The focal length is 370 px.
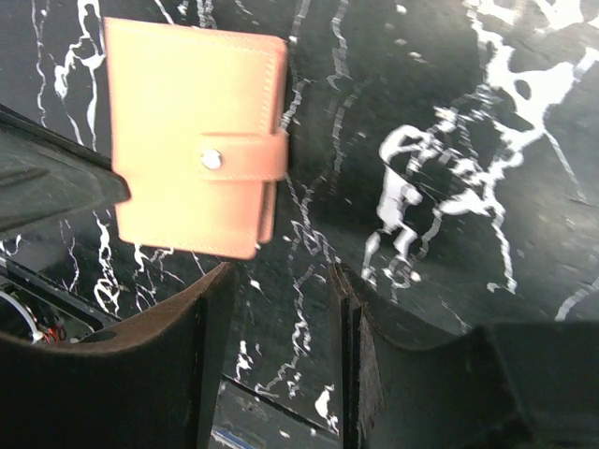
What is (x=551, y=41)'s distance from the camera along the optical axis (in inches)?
5.08

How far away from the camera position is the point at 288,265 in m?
0.216

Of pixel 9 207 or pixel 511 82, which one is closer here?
pixel 511 82

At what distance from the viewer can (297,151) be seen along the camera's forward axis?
185 millimetres

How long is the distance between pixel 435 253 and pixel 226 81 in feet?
0.406

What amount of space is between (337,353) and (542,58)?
129 mm

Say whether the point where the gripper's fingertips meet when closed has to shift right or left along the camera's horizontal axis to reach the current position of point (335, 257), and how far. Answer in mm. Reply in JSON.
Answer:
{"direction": "right", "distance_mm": 27}

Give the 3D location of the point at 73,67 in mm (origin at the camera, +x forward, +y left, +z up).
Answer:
(222, 139, 98)

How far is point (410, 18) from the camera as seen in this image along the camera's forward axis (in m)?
0.143

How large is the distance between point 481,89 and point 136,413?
15.4cm

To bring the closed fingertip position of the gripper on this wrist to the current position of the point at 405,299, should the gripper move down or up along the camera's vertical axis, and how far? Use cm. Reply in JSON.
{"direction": "down", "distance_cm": 2.1}

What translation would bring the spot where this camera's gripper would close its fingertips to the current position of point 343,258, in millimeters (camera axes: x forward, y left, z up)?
(50, -32, 0)

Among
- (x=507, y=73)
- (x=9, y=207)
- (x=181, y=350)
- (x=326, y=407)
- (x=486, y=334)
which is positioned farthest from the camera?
(x=326, y=407)

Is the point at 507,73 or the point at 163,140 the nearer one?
the point at 507,73

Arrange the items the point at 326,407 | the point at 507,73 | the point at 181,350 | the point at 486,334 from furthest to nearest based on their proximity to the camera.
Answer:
the point at 326,407 > the point at 507,73 > the point at 181,350 > the point at 486,334

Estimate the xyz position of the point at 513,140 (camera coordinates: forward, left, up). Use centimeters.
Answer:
(14.6, -8.5, 3.5)

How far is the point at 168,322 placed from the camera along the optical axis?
83 millimetres

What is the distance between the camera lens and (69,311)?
33.8 centimetres

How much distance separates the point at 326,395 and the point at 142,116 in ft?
0.665

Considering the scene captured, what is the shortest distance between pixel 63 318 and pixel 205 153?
0.946 ft

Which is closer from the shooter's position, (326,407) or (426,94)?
(426,94)

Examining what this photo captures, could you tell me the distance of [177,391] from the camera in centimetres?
7.6

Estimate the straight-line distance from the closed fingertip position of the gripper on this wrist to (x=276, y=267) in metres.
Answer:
0.071

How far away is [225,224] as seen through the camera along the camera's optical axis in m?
0.185

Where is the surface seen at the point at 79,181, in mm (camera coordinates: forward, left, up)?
(170, 103, 21)

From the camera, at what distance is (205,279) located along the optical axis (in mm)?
120

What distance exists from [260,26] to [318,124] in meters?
0.052
